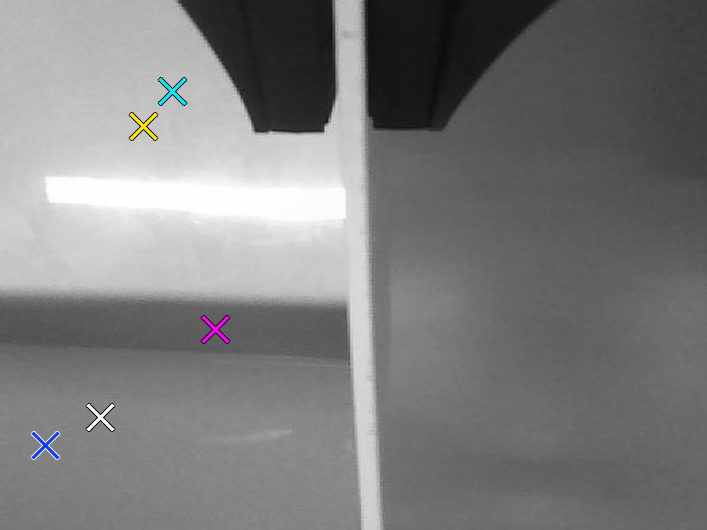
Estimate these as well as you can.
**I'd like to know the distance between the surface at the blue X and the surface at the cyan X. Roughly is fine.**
Best guess: 12 cm.

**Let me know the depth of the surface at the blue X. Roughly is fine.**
About 22 cm.

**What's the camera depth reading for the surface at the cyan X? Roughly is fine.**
Maybe 21 cm.

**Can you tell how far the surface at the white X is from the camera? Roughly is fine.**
Its depth is about 23 cm.

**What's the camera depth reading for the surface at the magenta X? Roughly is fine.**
24 cm, roughly.

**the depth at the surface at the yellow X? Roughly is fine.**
I'd say 22 cm.

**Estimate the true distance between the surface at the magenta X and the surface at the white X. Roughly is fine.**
Somewhere around 5 cm.

